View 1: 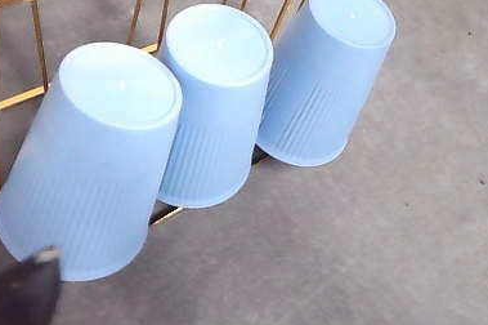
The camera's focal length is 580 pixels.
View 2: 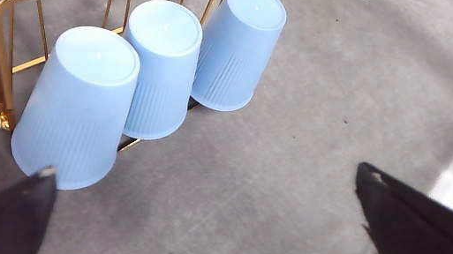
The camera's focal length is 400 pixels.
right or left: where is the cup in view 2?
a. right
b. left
b.
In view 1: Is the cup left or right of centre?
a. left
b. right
a.
